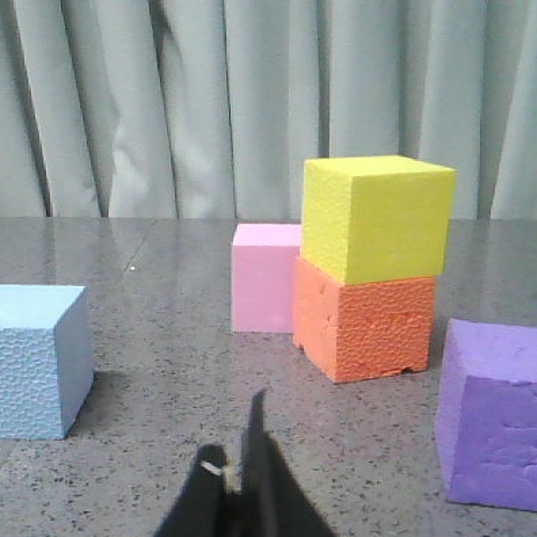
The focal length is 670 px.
**Question:** Which one is the hand closer to, the purple cube located at 530,396 or the blue block? Answer in a sentence.
**Answer:** That would be the purple cube.

